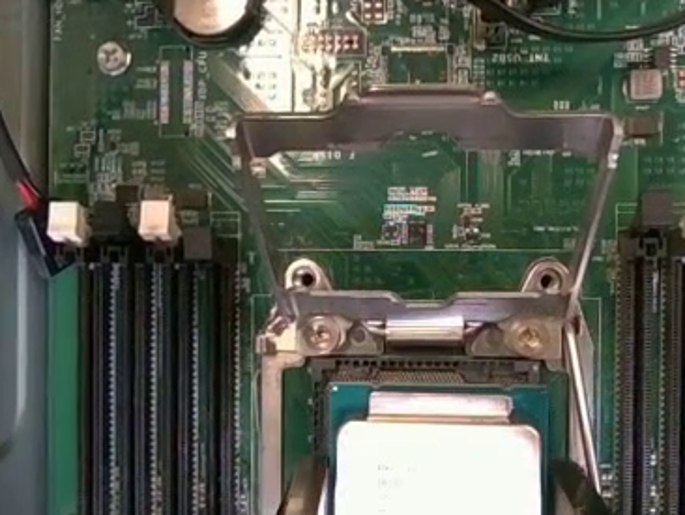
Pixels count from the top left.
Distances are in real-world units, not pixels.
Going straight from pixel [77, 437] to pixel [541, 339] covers 11 centimeters.
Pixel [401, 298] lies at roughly 17 centimeters from the camera.
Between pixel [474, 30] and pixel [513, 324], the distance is 7 centimeters.
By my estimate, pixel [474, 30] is 17 centimeters from the camera.
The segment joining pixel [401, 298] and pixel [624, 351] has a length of 5 centimeters.
